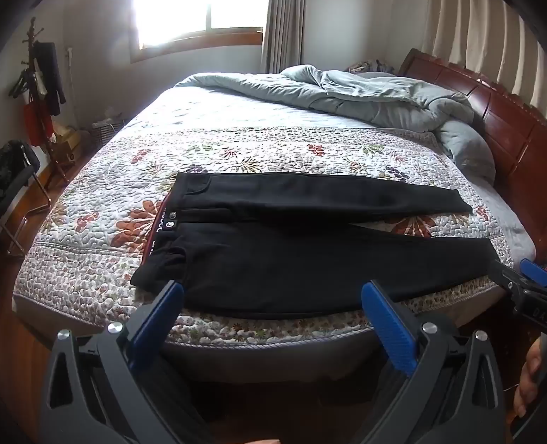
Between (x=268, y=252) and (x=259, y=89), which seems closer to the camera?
(x=268, y=252)

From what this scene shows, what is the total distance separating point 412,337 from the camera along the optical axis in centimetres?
6.2

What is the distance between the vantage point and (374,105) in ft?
2.87

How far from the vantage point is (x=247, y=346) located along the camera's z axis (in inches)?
10.90

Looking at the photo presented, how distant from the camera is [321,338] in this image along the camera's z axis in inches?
11.44

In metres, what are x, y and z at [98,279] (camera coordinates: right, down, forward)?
(-0.327, 0.107, 0.296)

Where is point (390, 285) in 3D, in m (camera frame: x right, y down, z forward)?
(0.211, 0.115, 0.337)

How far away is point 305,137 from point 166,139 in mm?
532

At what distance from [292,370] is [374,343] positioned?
0.16 metres

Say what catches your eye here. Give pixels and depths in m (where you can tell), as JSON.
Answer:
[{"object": "coat stand", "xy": [31, 46]}, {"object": "red wooden headboard", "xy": [501, 116]}, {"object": "rumpled grey duvet", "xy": [342, 91], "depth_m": 0.940}, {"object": "floral quilt", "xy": [236, 151], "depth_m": 0.652}]

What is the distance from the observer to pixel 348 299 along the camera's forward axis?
0.32m

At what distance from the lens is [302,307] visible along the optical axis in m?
0.31

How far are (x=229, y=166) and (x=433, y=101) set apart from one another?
1098 mm

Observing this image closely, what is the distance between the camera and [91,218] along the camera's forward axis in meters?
0.39

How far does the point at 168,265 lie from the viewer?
32.0cm

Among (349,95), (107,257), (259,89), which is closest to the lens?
(107,257)

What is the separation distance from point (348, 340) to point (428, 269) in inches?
9.16

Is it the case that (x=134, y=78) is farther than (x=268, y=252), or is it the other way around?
(x=134, y=78)
